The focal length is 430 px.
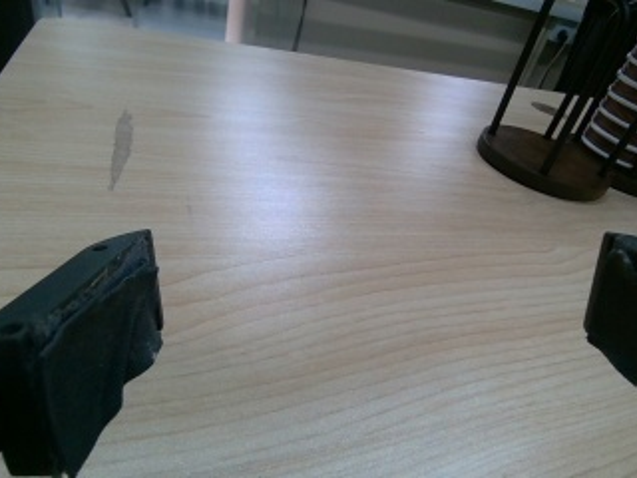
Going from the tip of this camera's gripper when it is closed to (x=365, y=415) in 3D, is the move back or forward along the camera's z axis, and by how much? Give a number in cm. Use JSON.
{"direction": "forward", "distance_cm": 2.9}

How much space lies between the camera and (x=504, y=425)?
0.15 metres

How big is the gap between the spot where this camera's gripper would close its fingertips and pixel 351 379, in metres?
0.06

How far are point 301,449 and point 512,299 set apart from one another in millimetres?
131

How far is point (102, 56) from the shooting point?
0.34 meters

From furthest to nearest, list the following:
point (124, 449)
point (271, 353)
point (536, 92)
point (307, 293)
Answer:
point (536, 92) > point (307, 293) > point (271, 353) > point (124, 449)

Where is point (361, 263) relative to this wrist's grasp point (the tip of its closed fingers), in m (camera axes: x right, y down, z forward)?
(0.008, 0.004, 0.092)

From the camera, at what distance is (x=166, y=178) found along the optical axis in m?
0.23

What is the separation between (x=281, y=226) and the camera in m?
0.22

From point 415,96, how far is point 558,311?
0.982 feet

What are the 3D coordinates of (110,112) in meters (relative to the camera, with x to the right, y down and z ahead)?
(-0.131, -0.080, 0.274)

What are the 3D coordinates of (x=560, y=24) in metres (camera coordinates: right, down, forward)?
(0.972, -0.860, 1.701)

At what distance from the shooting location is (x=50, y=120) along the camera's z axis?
25.1cm

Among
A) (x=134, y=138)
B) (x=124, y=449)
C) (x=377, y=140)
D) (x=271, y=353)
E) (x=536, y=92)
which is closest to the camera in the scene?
(x=124, y=449)

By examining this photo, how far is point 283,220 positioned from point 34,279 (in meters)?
0.11

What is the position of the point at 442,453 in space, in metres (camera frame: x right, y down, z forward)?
(0.040, 0.068, 0.137)

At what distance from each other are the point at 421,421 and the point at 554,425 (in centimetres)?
5.2

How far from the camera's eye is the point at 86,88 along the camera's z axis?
294 millimetres

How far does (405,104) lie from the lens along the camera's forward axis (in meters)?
0.42

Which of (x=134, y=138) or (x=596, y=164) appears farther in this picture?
(x=596, y=164)

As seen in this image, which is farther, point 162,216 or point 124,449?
point 162,216

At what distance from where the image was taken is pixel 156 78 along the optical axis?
1.090 feet

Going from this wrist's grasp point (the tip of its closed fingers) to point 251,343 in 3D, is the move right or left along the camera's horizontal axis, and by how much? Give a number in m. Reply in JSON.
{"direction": "left", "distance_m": 0.036}

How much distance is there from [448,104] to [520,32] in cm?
159.9

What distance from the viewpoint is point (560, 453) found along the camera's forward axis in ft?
0.47

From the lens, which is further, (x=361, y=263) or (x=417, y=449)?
(x=361, y=263)

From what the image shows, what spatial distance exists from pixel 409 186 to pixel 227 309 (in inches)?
6.30
